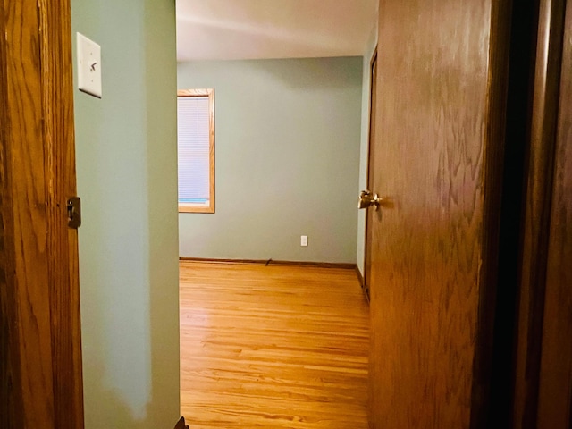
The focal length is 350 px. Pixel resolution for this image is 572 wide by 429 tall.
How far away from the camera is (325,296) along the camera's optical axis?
120 inches

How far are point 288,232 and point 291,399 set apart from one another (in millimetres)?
2590

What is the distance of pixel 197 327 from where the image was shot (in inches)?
94.3

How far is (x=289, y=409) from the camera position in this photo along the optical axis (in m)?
1.53

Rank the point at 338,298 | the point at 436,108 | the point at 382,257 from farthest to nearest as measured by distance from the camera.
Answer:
1. the point at 338,298
2. the point at 382,257
3. the point at 436,108

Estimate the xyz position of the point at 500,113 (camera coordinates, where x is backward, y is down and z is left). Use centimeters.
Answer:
(-51, -15, -31)

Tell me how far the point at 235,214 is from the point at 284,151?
3.05ft

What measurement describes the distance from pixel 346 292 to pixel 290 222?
1.23 metres

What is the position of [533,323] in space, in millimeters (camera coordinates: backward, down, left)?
(-473, 146, -330)

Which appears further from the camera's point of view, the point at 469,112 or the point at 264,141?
the point at 264,141

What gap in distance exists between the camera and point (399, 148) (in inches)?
39.9

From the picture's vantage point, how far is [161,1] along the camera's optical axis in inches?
44.1

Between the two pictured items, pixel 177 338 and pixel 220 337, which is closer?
pixel 177 338

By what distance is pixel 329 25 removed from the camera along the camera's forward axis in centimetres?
305

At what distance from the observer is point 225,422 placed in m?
1.46

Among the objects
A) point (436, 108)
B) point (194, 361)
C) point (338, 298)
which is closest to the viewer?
point (436, 108)

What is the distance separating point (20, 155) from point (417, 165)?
79 cm

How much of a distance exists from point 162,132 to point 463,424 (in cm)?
109

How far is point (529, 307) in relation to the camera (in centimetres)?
48

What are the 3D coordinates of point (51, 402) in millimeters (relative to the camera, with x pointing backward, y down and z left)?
(-614, 326, 406)

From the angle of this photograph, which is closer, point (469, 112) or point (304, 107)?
point (469, 112)

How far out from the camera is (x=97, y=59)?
0.83 meters

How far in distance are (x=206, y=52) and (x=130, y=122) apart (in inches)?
126
